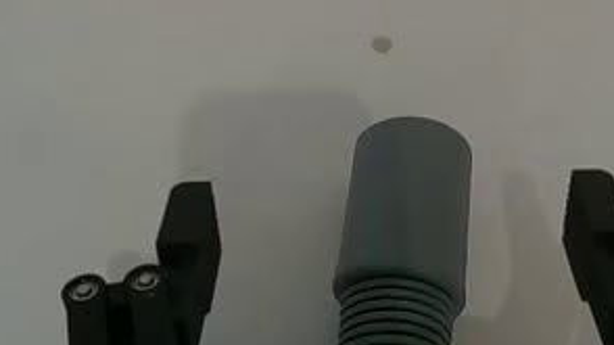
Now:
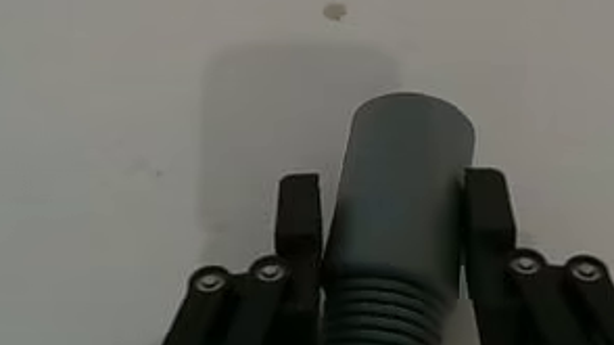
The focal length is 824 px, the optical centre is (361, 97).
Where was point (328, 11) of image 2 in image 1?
[376, 44]
